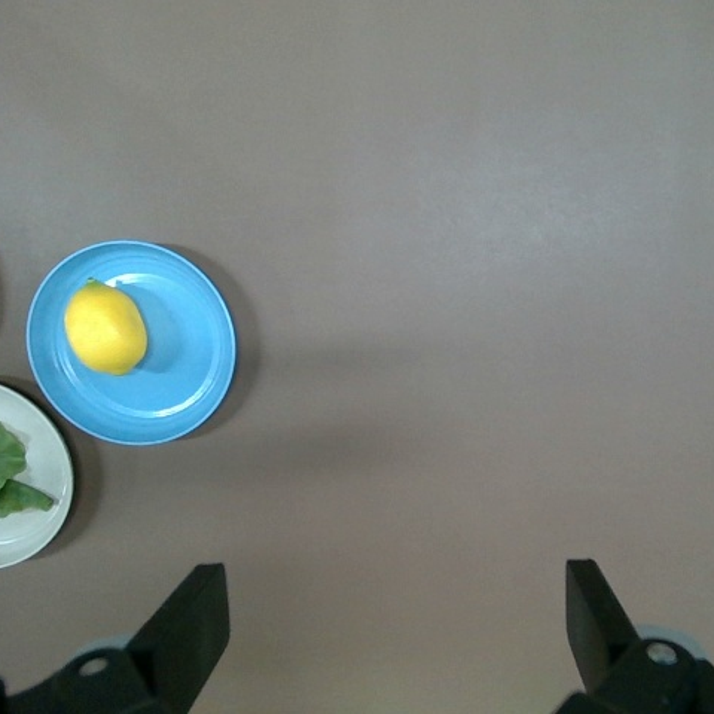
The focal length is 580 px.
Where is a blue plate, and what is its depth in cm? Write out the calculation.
Location: (180, 383)
Opposite edges: (27, 342), (235, 342)
Size in pixels = 235 - 27 = 208 px
Real size: about 19.7 cm
Depth = focal length * real size / size in pixels = 580 * 19.7 / 208 = 54.9 cm
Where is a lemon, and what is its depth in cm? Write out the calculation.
Location: (107, 335)
Opposite edges: (73, 297), (138, 362)
Size in pixels = sqrt((138 - 73)^2 + (362 - 297)^2) = 92 px
Real size: about 7.8 cm
Depth = focal length * real size / size in pixels = 580 * 7.8 / 92 = 49.2 cm
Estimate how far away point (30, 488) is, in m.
0.571
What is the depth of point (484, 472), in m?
0.597
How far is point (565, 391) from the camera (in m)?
0.587
